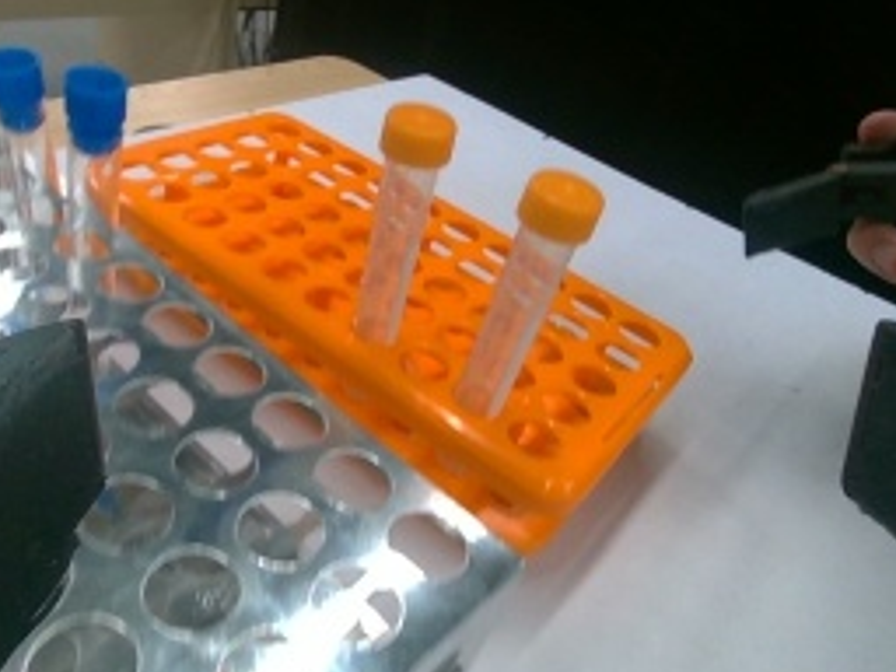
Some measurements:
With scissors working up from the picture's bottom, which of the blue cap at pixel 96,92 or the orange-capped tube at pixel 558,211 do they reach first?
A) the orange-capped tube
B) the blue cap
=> A
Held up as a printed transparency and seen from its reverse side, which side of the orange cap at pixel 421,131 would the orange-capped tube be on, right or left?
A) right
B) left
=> B
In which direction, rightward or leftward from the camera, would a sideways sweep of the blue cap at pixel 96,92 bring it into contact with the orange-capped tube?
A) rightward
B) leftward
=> A
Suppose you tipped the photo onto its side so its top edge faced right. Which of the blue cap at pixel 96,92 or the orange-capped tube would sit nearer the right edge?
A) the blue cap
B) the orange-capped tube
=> A
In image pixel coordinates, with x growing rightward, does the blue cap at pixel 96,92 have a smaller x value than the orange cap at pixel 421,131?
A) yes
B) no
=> A
